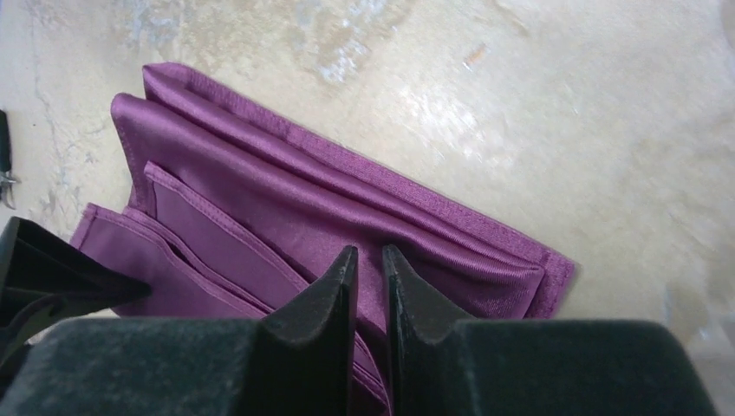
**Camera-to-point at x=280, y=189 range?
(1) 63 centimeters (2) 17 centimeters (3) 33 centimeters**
2

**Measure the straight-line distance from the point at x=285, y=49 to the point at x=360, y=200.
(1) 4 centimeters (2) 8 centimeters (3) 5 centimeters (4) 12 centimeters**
2

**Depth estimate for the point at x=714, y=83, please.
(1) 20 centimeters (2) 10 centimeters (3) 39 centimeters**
2

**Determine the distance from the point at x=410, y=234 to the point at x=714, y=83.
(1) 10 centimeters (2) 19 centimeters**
1

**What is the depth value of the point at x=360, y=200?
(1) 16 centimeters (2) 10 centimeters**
1

